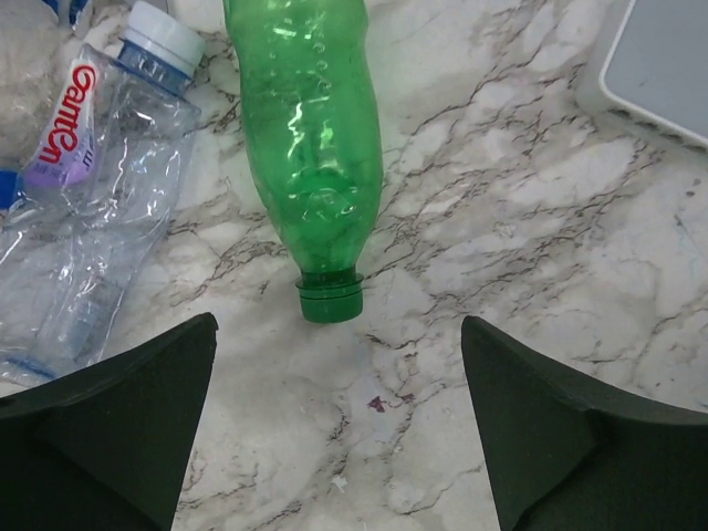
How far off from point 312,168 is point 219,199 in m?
0.07

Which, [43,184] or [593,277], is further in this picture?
[593,277]

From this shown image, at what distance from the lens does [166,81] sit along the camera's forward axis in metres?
0.19

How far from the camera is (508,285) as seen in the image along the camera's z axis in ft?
0.76

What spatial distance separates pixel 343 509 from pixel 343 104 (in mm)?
202

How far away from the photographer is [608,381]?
0.24m

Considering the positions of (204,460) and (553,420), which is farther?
(204,460)

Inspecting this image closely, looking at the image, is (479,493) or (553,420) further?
(479,493)

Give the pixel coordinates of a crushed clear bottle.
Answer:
(89, 188)

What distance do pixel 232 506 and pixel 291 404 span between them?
0.06 m

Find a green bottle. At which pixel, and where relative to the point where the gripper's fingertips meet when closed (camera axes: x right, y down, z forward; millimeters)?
(315, 144), offset (-10, -70, 25)

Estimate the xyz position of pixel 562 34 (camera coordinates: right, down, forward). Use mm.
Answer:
(111, -128, 232)

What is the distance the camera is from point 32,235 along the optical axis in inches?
8.11

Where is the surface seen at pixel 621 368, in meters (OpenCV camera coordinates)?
(0.145, 0.054, 0.237)

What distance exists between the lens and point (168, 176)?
0.22 meters

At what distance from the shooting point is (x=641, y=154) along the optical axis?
236 mm

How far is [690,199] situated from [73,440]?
29.4 centimetres

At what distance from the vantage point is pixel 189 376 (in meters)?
0.13

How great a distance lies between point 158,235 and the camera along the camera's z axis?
221 mm
